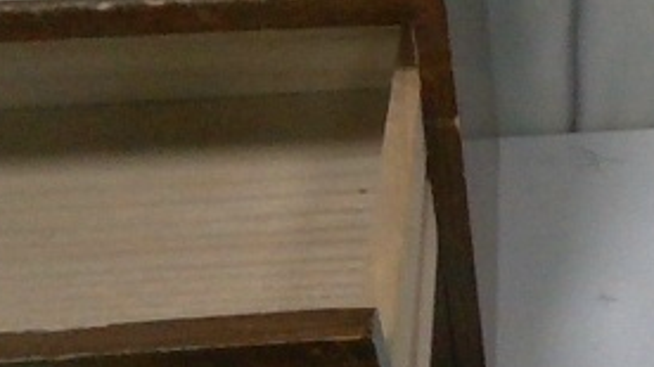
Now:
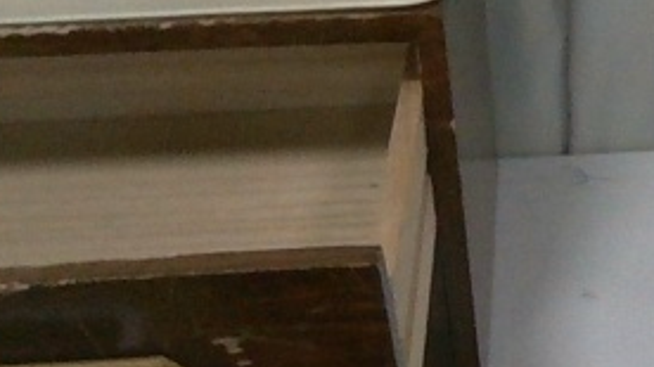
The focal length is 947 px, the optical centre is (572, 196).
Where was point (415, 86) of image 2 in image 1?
[412, 76]
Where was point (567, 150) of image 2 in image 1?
[575, 127]
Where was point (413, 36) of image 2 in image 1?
[408, 16]
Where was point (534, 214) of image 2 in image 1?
[541, 202]
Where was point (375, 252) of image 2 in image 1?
[368, 316]
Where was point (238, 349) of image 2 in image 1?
out of view
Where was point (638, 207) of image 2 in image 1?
out of view
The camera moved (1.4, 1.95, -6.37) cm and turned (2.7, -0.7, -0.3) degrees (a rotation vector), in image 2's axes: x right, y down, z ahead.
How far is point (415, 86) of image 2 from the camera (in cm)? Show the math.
Match in image 1: (412, 76)
Lens distortion: small
Without the rotation = (412, 76) rotated by (-2.7, 0.7, 0.3) degrees = (425, 121)
Shift in y = 121 - 86 = 35 px
Pixels from centre = 121 - 196 = -75 px
Depth = (focal length * move down - pixels from centre * move ahead) / shift = (947 * 1.95 - (-75) * (-6.37)) / 35 = (1846.65 - 477.75) / 35 = 1368.9 / 35 = 39.1 cm
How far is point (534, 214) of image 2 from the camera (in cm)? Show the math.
Match in image 1: (541, 202)
Lens distortion: small
Without the rotation = (541, 202) rotated by (-2.7, 0.7, 0.3) degrees = (552, 247)
Shift in y = 247 - 214 = 33 px
Pixels from centre = 247 - 196 = 51 px
Depth = (focal length * move down - pixels from centre * move ahead) / shift = (947 * 1.95 - 51 * (-6.37)) / 33 = (1846.65 - (-324.87)) / 33 = 2171.52 / 33 = 65.8 cm
